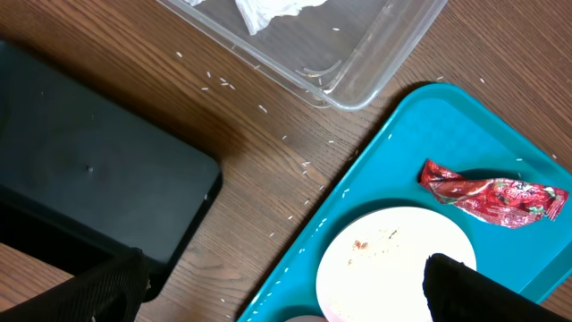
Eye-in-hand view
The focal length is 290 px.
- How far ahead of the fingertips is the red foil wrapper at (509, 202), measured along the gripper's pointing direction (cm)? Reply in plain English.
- The red foil wrapper at (509, 202): 18.3 cm.
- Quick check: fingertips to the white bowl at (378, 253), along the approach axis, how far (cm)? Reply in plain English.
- Something like 18.7 cm.
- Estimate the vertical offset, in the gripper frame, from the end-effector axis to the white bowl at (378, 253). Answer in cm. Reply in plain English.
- The up/down offset of the white bowl at (378, 253) from the tool axis, in the gripper's own frame, is 17.4 cm down.
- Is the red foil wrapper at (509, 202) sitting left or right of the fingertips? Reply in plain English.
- Going by the photo, right.
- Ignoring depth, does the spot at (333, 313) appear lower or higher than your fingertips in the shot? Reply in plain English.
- The spot at (333, 313) is lower in the shot.
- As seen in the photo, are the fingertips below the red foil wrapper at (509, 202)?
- Yes.
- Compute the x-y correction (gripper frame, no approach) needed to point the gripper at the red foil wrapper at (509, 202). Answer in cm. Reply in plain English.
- The gripper should go 23.5 cm to the right and 10.0 cm down.
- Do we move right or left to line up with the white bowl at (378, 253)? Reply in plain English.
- It's right for the white bowl at (378, 253).
